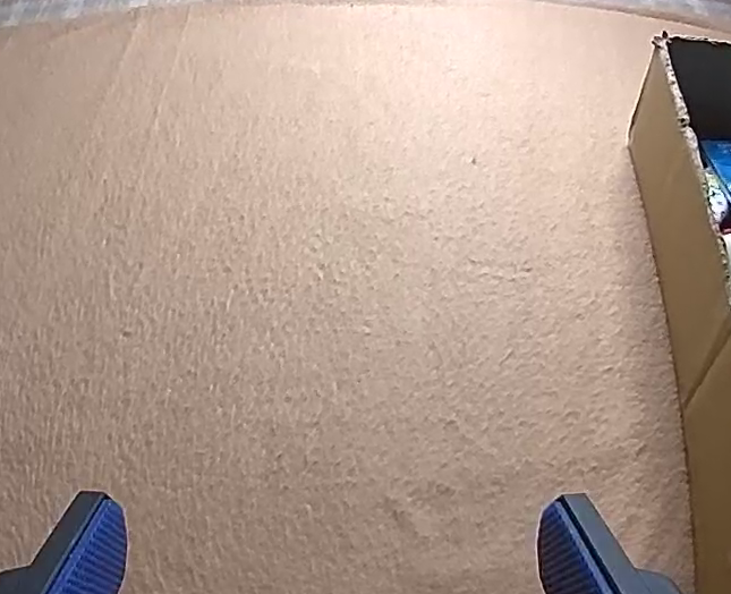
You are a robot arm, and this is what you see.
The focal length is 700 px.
What's the distance to the bare tan blanket at (211, 271) from the camera position?
Answer: 28.9 cm
distance camera pixel (506, 20)
Answer: 39.5 cm
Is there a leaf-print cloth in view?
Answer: nope
